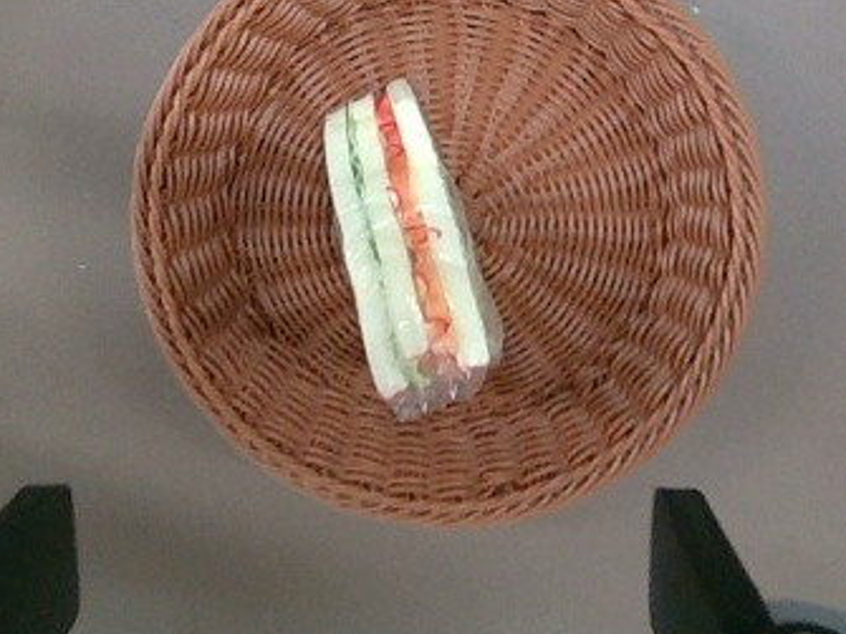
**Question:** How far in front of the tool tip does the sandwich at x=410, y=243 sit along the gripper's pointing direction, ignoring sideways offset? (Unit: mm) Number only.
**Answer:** 254

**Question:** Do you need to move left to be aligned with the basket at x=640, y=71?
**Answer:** Nope.

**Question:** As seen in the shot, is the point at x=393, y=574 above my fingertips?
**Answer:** Nope.

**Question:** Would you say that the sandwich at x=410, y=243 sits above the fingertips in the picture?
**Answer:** Yep.

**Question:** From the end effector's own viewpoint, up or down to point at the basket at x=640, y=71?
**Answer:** up

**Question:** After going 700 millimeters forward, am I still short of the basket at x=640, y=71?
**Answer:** Nope.

